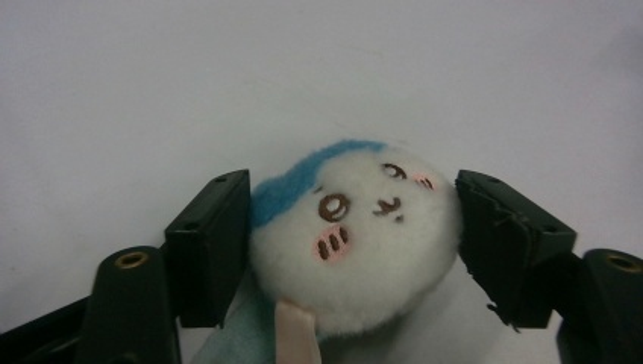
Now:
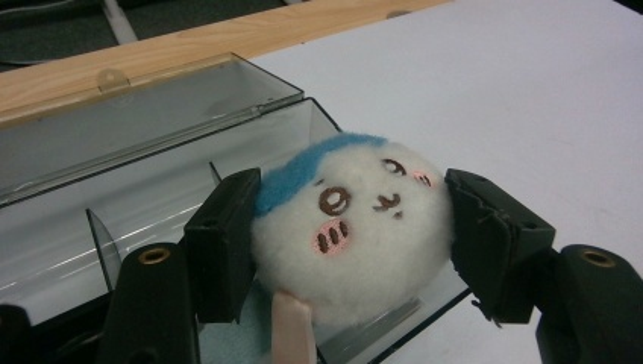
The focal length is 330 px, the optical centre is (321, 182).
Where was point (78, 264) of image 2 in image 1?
out of view
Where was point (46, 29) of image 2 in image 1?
out of view
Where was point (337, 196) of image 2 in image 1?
moved
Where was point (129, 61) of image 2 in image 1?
out of view
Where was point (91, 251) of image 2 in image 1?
out of view
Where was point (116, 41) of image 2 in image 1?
out of view
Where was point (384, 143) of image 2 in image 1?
moved
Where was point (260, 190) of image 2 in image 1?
on the gripper
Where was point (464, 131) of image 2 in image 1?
[218, 46]
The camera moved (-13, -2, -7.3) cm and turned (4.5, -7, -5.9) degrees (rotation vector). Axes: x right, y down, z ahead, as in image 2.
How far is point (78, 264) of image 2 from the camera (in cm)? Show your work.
Same point in image 1: out of view, so can't triangulate
Estimated depth ~ 15.8 cm
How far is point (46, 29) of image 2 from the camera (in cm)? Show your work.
Same point in image 1: out of view, so can't triangulate
Estimated depth ~ 134.7 cm
